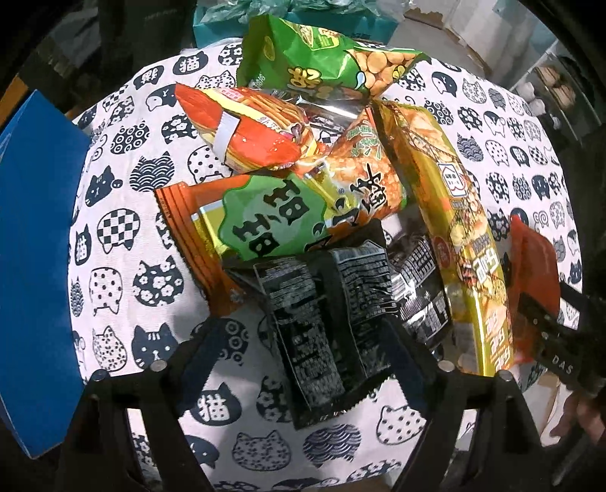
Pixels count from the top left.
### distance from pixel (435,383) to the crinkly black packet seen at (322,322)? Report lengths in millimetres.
59 mm

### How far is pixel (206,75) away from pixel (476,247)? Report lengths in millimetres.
263 mm

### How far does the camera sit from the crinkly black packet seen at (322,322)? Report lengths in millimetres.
105 mm

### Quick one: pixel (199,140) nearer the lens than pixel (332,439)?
no

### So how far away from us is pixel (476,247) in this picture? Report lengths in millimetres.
106 mm

